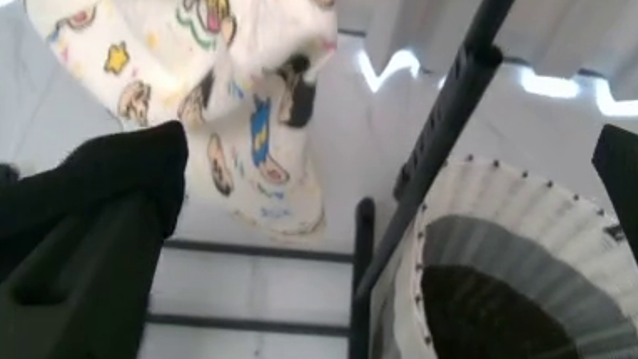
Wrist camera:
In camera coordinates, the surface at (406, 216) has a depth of 27 in.
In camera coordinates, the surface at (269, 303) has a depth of 41 in.
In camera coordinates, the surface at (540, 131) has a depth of 50 in.
